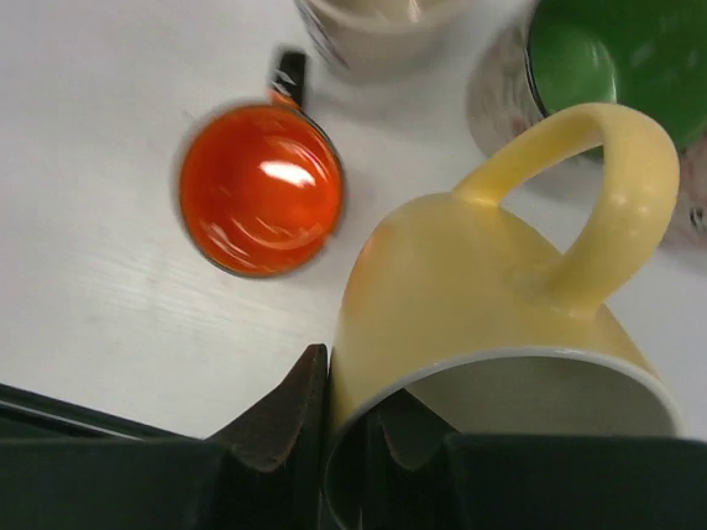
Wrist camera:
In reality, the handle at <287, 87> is 0.017 meters wide.
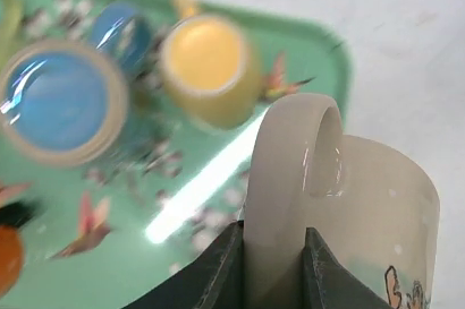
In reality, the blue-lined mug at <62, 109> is 0.076 meters wide.
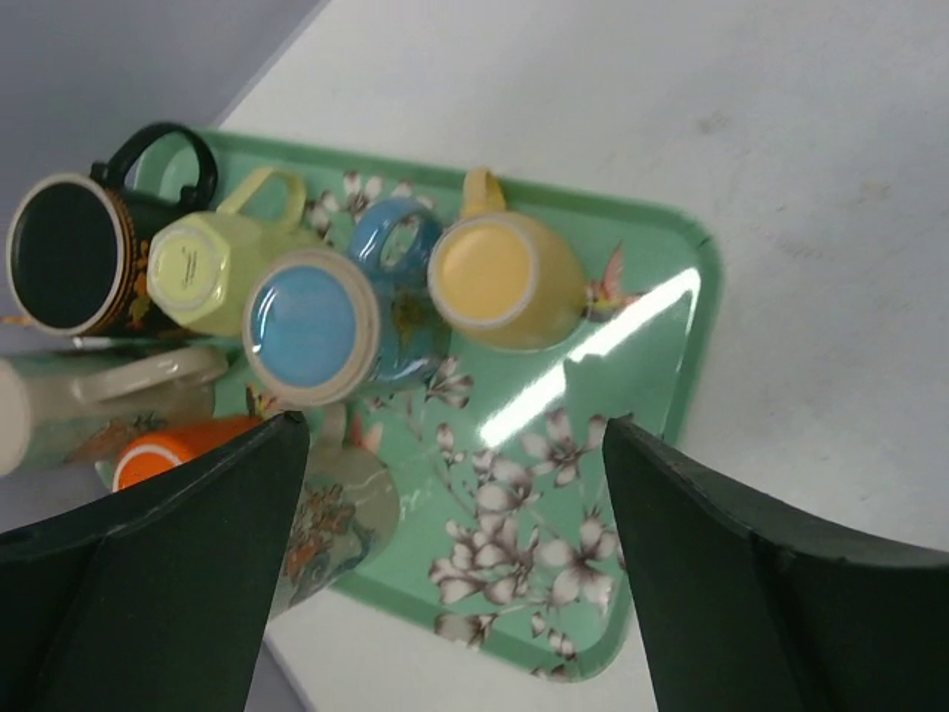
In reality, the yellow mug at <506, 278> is 0.071 meters wide.
